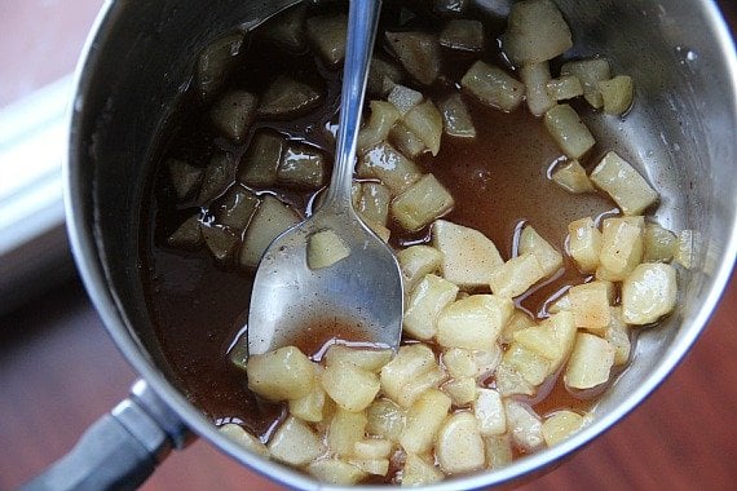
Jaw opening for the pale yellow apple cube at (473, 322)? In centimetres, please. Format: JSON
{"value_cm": 1.3}

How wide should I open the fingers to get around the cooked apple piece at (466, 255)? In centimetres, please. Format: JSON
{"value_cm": 1.5}

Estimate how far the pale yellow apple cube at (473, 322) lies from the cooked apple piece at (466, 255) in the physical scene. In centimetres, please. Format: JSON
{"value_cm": 1.9}

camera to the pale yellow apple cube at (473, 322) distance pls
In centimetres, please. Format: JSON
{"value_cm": 36.6}

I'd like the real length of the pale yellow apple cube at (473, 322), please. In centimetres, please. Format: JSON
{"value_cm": 2.0}

